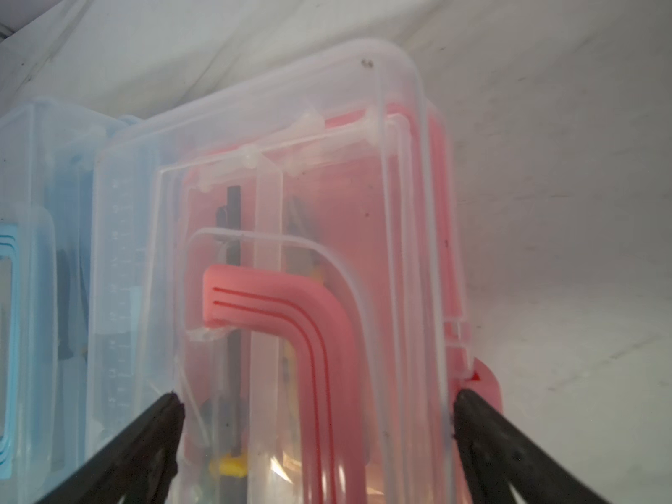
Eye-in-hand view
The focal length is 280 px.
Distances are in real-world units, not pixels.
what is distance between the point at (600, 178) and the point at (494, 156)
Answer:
Best guess: 5.3 centimeters.
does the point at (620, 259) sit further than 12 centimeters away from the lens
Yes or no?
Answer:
yes
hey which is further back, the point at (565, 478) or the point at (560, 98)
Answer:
The point at (560, 98) is more distant.
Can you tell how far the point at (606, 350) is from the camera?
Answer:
That's 16.2 centimeters.
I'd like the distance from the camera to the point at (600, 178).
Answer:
It's 16.7 centimeters away.
